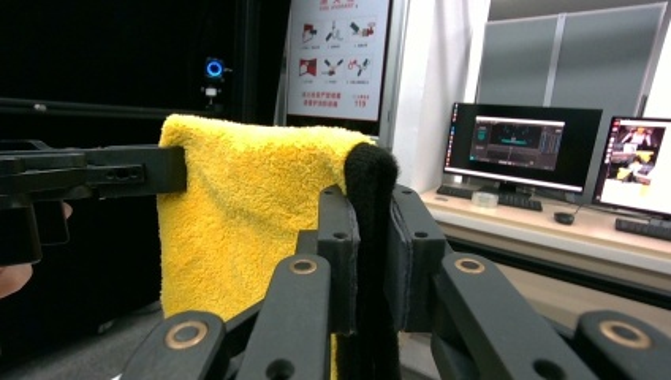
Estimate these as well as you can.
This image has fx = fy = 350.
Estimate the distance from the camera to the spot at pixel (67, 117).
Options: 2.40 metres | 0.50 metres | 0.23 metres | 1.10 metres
1.10 metres
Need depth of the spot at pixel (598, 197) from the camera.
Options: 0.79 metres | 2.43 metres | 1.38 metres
1.38 metres
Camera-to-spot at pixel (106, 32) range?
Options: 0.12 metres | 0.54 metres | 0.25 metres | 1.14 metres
1.14 metres
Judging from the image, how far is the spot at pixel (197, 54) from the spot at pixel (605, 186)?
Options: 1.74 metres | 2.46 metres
1.74 metres
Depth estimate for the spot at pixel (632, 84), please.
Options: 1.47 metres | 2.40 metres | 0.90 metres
1.47 metres
